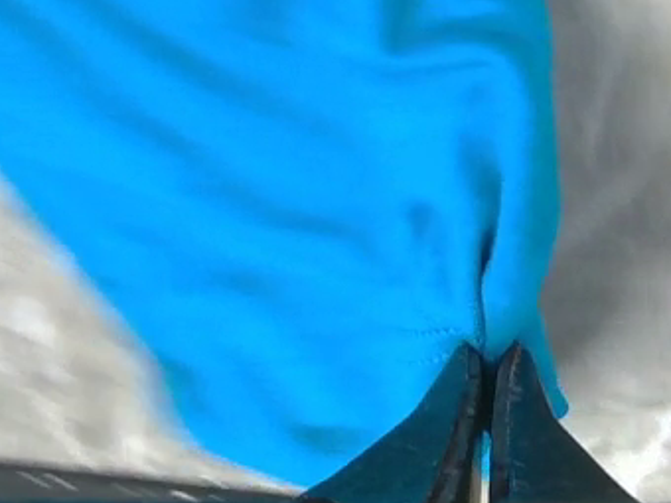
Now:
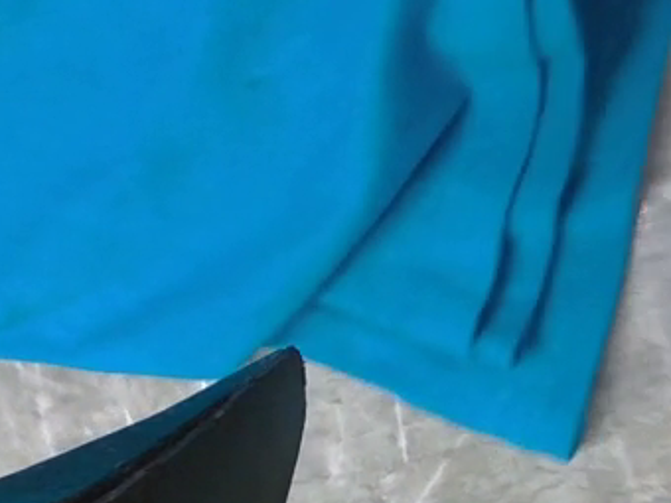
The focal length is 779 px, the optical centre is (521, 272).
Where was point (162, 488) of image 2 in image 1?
on the gripper
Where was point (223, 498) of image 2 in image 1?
on the gripper
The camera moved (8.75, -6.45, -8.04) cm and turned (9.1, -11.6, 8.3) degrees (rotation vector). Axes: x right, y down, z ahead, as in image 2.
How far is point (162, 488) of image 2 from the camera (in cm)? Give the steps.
Same point in image 1: it moves with the camera, so can't triangulate
Depth by eye ≈ 9.0 cm
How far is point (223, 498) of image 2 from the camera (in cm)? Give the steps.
Same point in image 1: it moves with the camera, so can't triangulate
Depth by eye ≈ 10.9 cm
